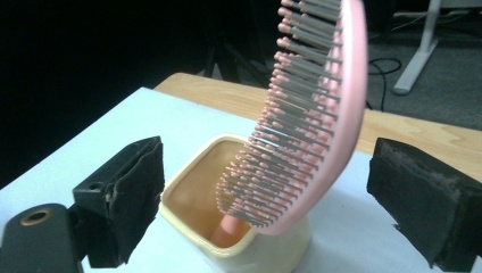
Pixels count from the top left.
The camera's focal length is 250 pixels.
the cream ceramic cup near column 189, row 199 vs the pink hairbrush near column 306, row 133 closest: The pink hairbrush.
